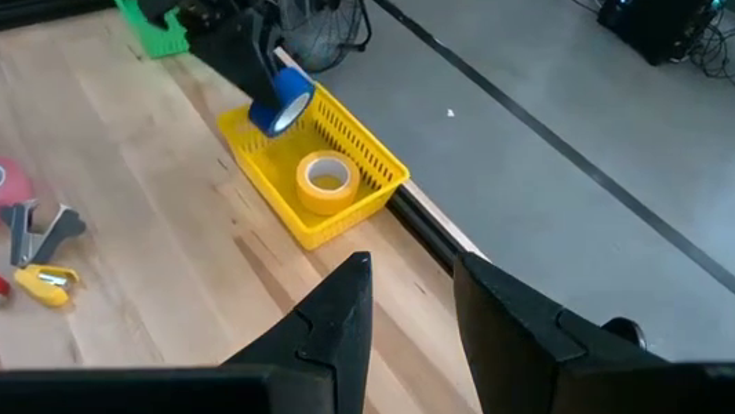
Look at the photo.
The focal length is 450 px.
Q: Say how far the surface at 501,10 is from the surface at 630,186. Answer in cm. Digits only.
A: 130
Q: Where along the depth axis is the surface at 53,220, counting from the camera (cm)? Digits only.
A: 39
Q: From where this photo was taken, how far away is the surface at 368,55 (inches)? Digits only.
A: 81
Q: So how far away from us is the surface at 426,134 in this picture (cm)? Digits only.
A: 179
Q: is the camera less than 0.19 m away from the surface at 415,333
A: no
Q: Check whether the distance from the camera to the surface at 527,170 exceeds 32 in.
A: yes
